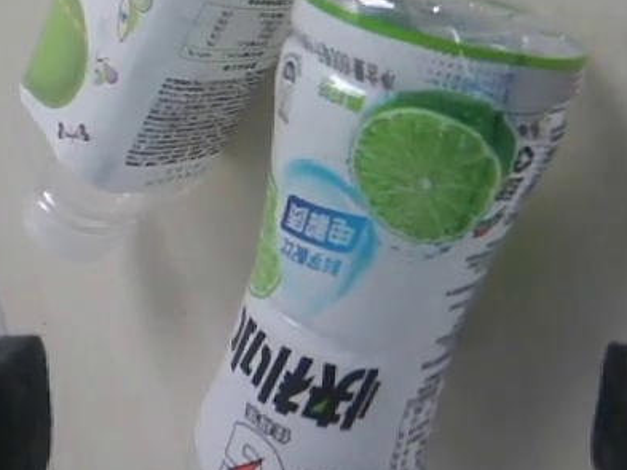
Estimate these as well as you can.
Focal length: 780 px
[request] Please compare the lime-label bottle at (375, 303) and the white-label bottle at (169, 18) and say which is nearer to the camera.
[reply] the lime-label bottle
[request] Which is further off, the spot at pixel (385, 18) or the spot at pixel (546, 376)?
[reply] the spot at pixel (546, 376)
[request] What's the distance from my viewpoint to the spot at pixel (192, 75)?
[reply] approximately 0.229 meters
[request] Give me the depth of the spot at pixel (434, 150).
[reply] approximately 0.160 meters
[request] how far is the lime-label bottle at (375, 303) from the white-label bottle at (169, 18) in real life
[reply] approximately 0.096 meters
